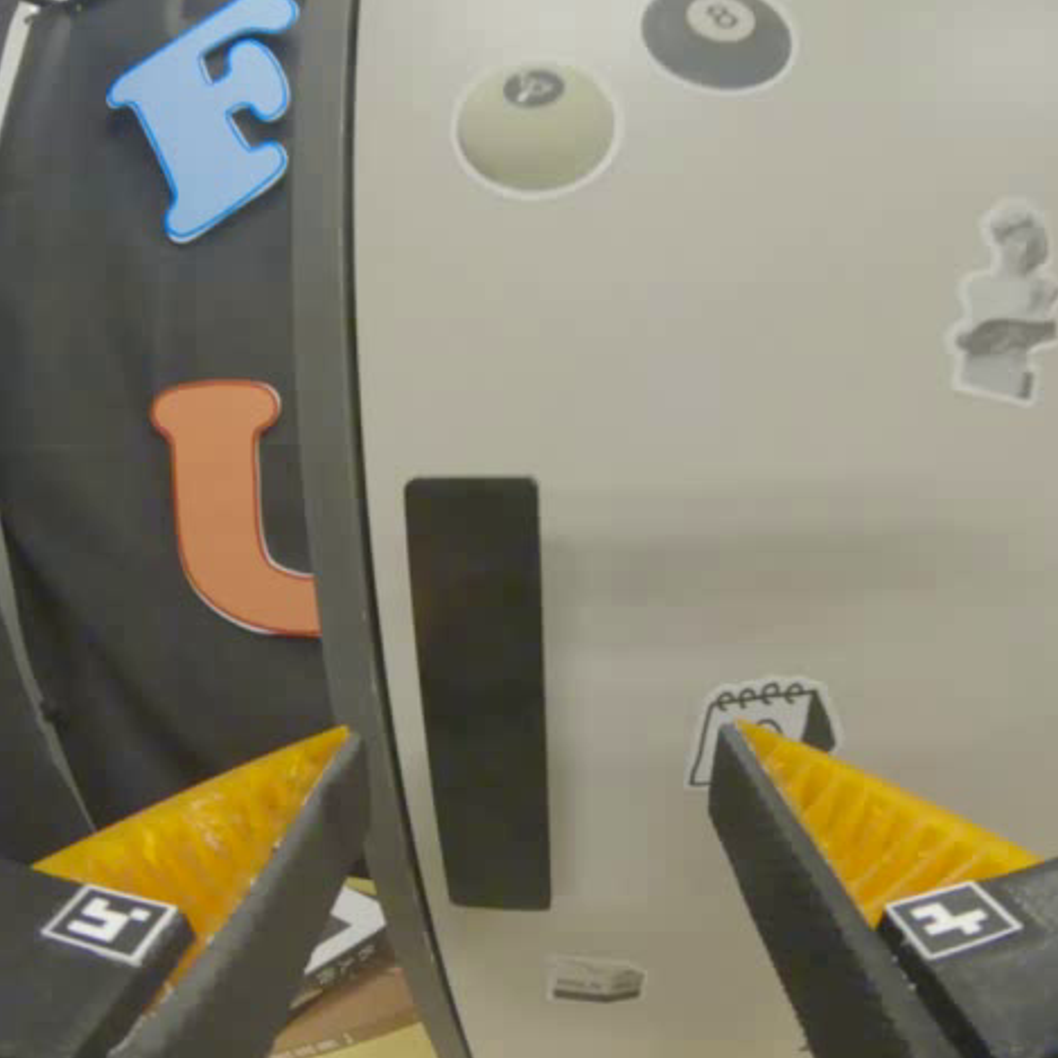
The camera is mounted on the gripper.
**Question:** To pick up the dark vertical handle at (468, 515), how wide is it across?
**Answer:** 3.4 cm.

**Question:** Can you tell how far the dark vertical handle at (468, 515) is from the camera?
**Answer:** 19.0 cm.

